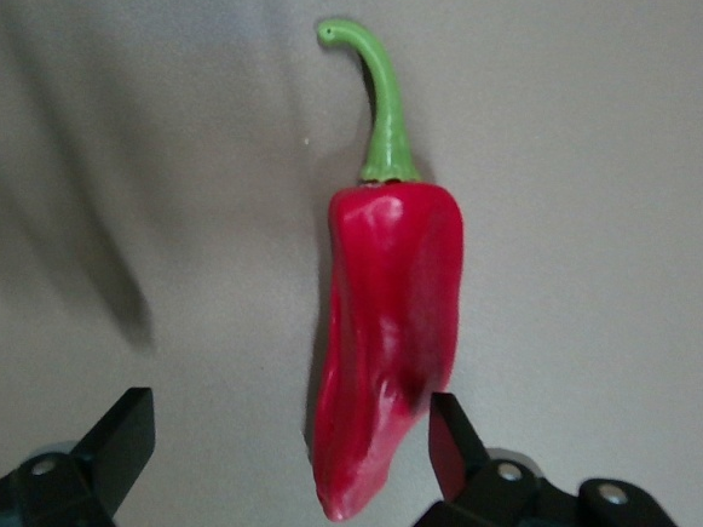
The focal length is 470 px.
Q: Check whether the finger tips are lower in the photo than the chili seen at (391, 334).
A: Yes.
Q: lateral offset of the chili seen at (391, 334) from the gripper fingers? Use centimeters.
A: Right: 3.1 centimeters.
